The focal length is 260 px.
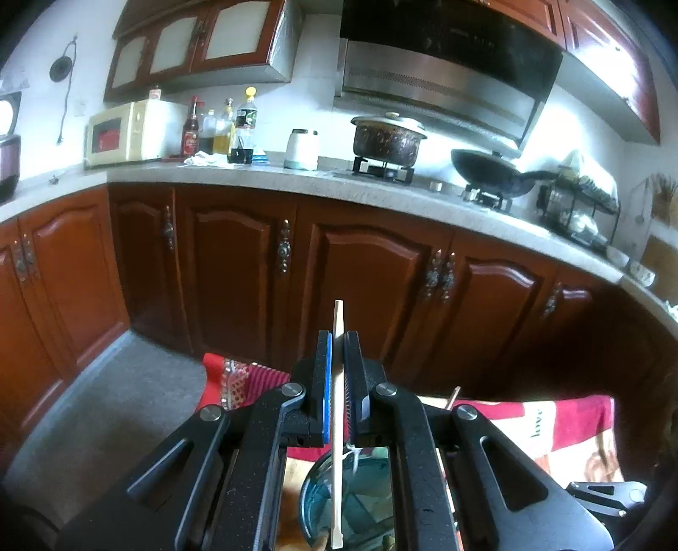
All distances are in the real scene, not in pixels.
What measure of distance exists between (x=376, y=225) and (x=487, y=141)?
819mm

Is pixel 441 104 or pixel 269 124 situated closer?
pixel 441 104

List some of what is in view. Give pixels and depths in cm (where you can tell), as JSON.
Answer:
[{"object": "utensil cup", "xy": [360, 509]}, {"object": "cabinet doors", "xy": [365, 288], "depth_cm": 69.8}, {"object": "kitchen worktop", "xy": [297, 178], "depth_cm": 58.0}]

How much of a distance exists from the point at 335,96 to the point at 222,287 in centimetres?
88.2

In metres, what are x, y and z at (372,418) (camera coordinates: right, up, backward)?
(0.012, -0.045, -0.074)

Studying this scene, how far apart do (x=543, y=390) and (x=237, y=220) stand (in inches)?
52.35

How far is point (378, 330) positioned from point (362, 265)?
21.0cm

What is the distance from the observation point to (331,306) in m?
0.74

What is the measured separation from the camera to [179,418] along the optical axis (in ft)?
2.34

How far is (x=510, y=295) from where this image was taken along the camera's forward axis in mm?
641

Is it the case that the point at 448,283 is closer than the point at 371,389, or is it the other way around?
the point at 371,389

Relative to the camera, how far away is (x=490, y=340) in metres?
0.71

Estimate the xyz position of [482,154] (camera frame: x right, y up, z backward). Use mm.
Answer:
(462, 386, -657)

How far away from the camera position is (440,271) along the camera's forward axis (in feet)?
2.12

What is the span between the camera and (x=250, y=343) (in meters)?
0.85

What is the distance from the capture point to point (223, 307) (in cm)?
80.0

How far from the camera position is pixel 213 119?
82.6cm

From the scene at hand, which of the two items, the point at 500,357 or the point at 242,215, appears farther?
the point at 500,357
